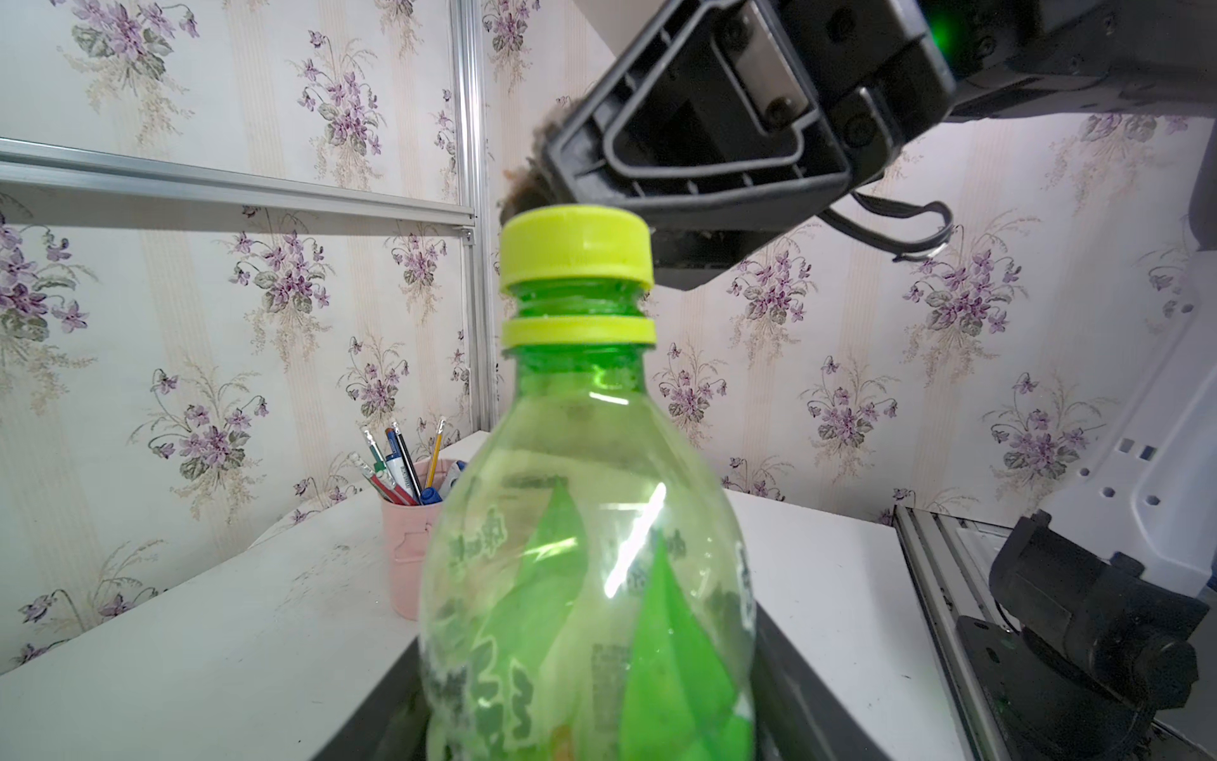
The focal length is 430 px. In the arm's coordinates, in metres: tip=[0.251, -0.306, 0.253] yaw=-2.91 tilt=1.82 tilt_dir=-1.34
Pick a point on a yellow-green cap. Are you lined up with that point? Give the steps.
Yellow-green cap: pixel (575, 248)
Where the gripper would land if lowered vertically: (601, 616)
Gap right in the image ≈ -0.007 m
Gap up in the image ≈ -0.008 m, after correcting for the viewing angle (in raw pixels, the point is above the landing spot)
Image right, in the arm's axes = (cos(yaw), sin(yaw)) = (cos(-2.91), sin(-2.91)) = (-0.973, -0.230)
Image up, in the arm's axes = (-sin(yaw), cos(yaw)) = (0.230, -0.973)
Move = gap right × image right + gap up × image up = -0.007 × (-0.973, -0.230) + (-0.008) × (0.230, -0.973) = (0.005, 0.009) m
Goal = tip + move = (0.251, -0.306) + (0.005, 0.009) = (0.256, -0.297) m
Length of the move = √(0.005² + 0.009²) = 0.010 m
Lined up (within 0.02 m)? 0.010 < 0.02, so yes
